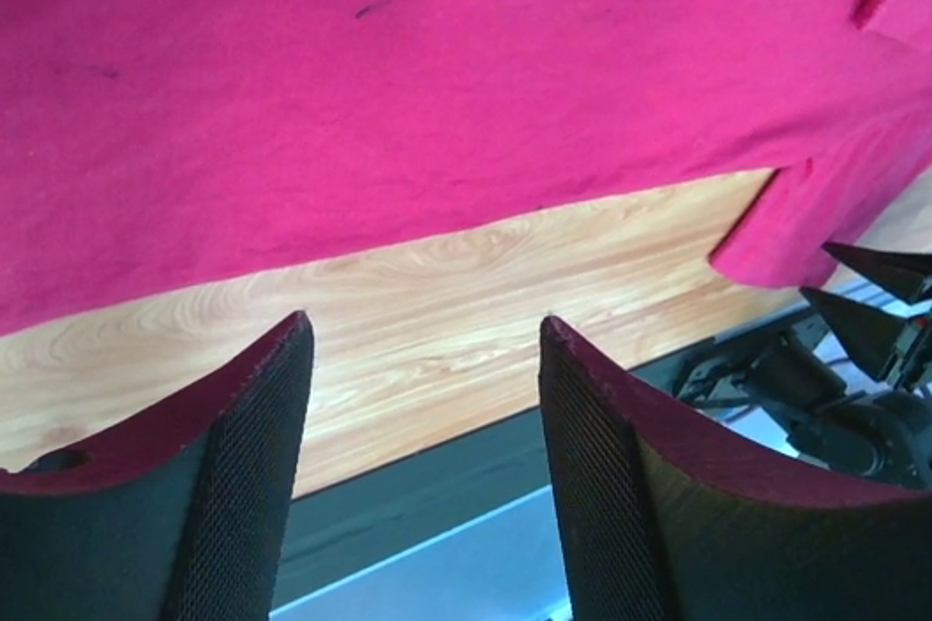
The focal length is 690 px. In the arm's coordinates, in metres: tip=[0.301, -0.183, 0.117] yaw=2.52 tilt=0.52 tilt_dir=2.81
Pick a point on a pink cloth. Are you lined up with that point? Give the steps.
Pink cloth: at (172, 48)
Where the gripper would land: (267, 103)
Gap right in the picture ≈ -0.024 m
Gap up in the picture ≈ 0.026 m
Picture right, in the arm's axes = (cos(yaw), sin(yaw)) = (cos(2.52), sin(2.52)) = (-0.813, 0.582)
Picture up, in the arm's axes = (-sin(yaw), cos(yaw)) = (-0.582, -0.813)
Move = gap right × picture right + gap up × picture up = -0.024 × (-0.813, 0.582) + 0.026 × (-0.582, -0.813) = (0.004, -0.035) m
New position = tip + move = (0.301, -0.183) + (0.004, -0.035) = (0.305, -0.218) m
Length of the move = √(0.004² + (-0.035)²) = 0.035 m
Lined up (within 0.02 m)? 0.035 ≥ 0.02, so no
